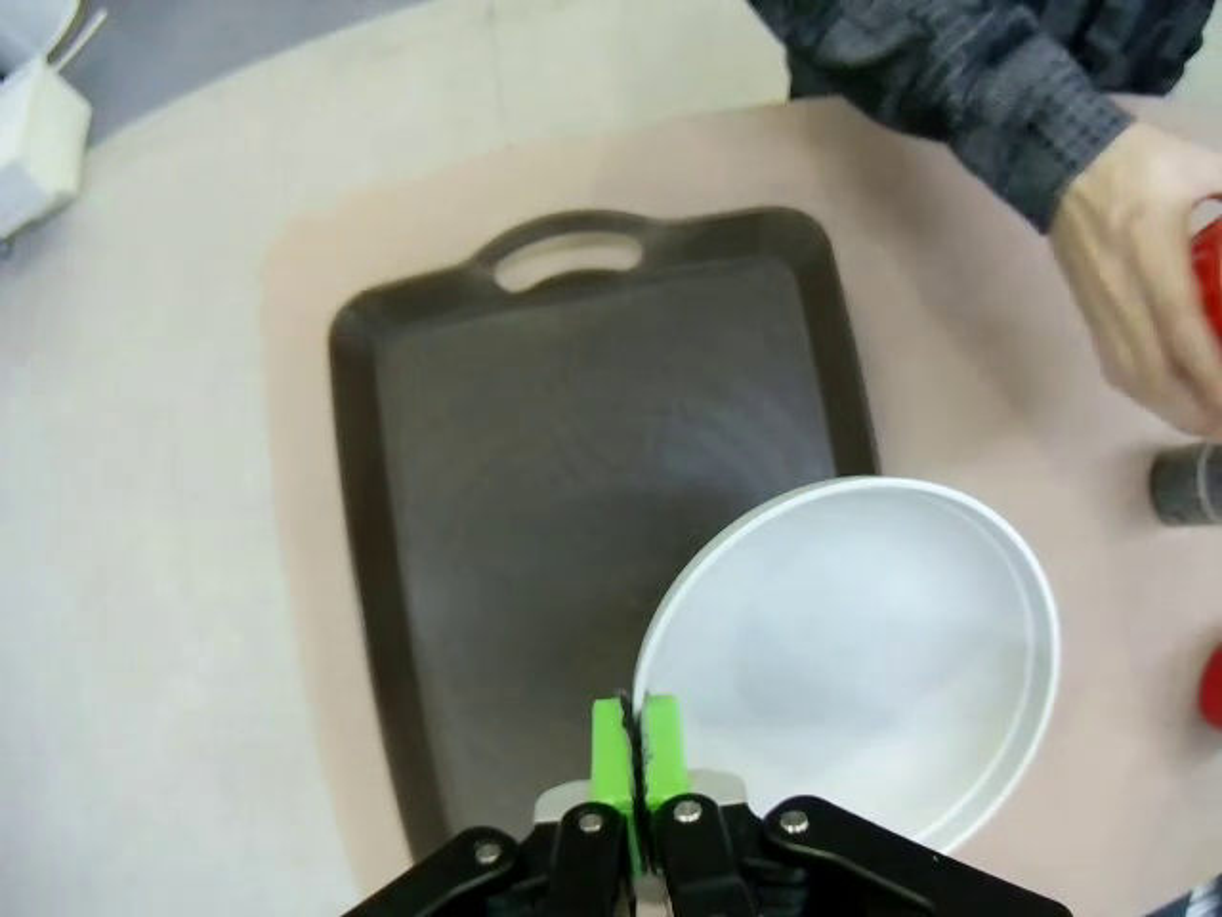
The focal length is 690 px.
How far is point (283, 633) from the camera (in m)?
1.26
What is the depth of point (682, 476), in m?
0.37
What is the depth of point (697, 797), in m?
0.10
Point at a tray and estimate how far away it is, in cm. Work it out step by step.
Location: (548, 440)
Opposite edges: (354, 563), (876, 453)
Size in pixels = √((876 − 354)² + (563 − 453)²) = 533 px
Physical size ≈ 28.6 cm
Depth = focal length × physical size / size in pixels = 690 × 28.6 / 533 = 37.0 cm
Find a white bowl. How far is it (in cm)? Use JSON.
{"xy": [854, 648], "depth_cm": 15.9}
